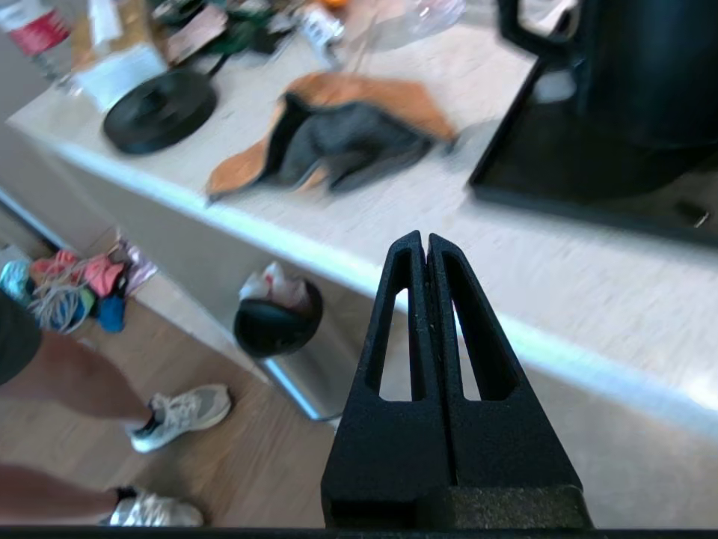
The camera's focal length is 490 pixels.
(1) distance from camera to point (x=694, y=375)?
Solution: about 24.3 centimeters
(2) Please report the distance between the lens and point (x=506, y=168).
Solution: about 36.5 centimeters
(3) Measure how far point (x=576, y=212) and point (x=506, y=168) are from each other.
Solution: about 7.2 centimeters
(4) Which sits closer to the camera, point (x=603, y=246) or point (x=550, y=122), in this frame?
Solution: point (x=603, y=246)
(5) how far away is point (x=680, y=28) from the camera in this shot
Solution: about 27.4 centimeters
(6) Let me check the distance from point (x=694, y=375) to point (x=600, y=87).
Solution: about 20.1 centimeters
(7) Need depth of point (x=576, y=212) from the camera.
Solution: about 31.3 centimeters
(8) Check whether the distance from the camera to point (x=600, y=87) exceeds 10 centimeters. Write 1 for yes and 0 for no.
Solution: 1
